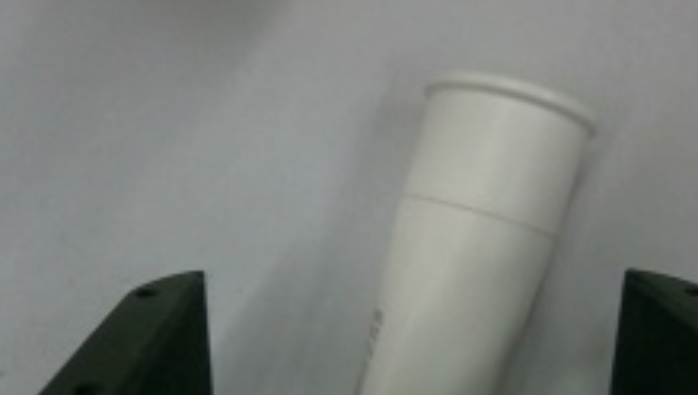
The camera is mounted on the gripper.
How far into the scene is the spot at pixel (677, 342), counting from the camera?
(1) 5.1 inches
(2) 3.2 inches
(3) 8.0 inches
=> 2
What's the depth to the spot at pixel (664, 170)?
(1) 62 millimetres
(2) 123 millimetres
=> 2
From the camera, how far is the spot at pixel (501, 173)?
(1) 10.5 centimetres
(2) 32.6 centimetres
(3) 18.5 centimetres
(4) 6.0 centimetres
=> 1
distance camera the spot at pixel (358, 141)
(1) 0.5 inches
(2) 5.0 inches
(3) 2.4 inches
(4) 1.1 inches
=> 2
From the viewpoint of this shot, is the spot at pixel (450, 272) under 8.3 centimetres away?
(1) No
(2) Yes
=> 1
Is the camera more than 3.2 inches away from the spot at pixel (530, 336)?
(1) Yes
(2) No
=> 1
